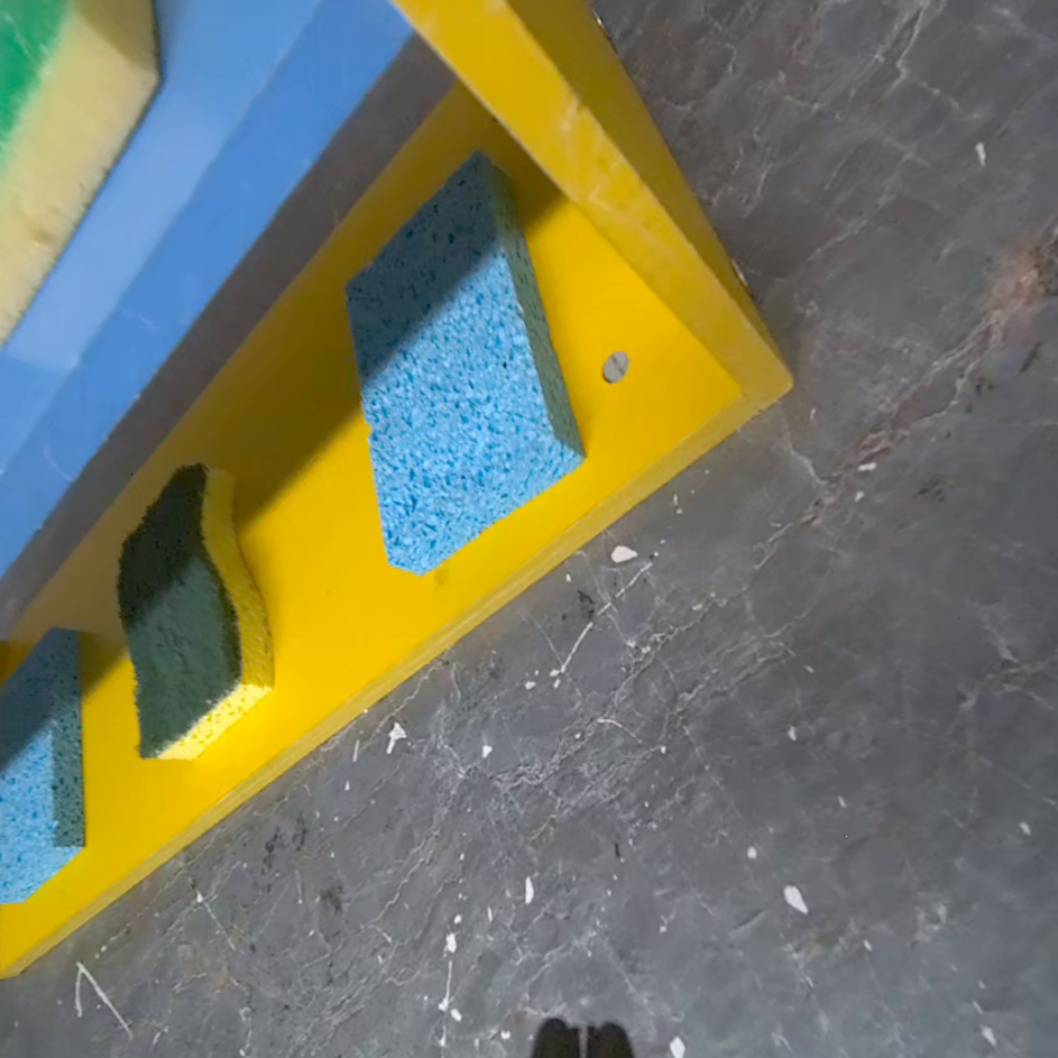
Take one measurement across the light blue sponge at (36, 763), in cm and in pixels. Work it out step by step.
Actual size ≈ 12.4 cm
Endpoints: (33, 648), (40, 889)
Size in pixels = √((40 - 33)² + (889 - 648)²) = 241 px
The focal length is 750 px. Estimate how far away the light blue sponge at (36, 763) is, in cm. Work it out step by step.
Depth = focal length · actual size / size in pixels = 750 · 12.4 / 241 = 38.6 cm
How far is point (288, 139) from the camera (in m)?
0.116
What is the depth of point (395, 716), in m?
0.286
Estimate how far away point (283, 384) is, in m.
0.347
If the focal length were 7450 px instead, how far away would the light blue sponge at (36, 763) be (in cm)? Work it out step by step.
Depth = focal length · actual size / size in pixels = 7450 · 12.4 / 241 = 383.3 cm
